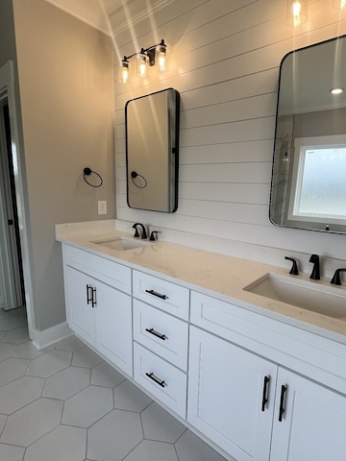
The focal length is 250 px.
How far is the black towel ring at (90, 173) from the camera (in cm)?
225.7
